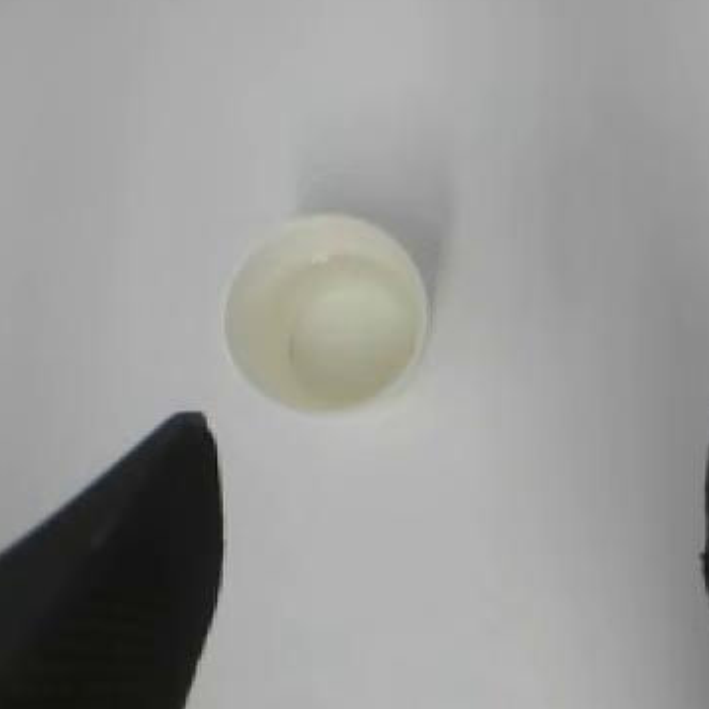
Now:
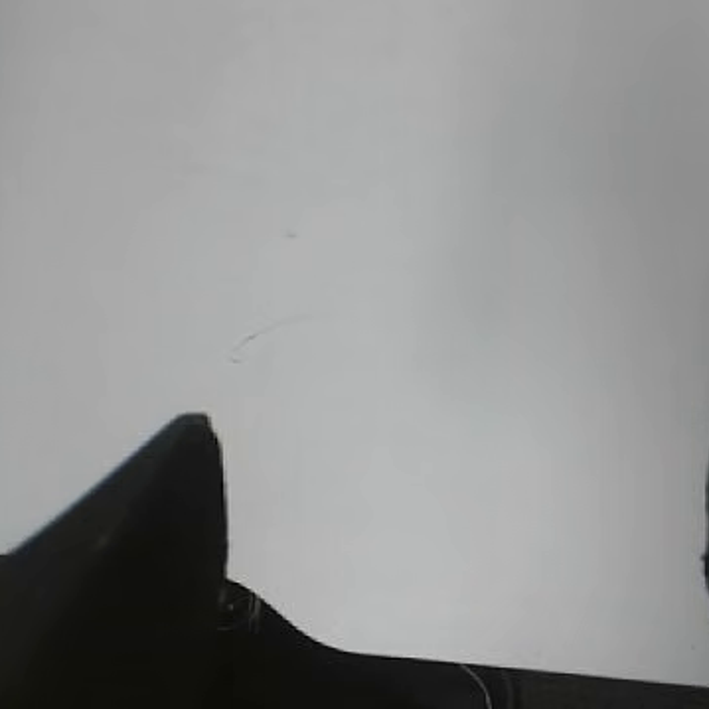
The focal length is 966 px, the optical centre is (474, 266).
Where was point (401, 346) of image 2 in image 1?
out of view
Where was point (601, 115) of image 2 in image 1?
out of view
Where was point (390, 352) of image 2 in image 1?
out of view
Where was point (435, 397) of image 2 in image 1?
out of view
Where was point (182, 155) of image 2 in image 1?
out of view
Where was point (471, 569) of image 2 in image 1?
out of view
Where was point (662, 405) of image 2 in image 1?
out of view
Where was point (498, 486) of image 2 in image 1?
out of view
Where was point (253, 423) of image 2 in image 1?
out of view
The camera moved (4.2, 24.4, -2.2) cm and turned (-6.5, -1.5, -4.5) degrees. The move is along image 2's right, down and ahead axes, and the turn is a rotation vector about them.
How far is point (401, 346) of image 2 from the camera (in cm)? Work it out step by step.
Same point in image 1: out of view, so can't triangulate
Depth ≈ 40.8 cm
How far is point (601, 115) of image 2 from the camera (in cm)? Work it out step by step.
Same point in image 1: out of view, so can't triangulate
Depth ≈ 41.9 cm
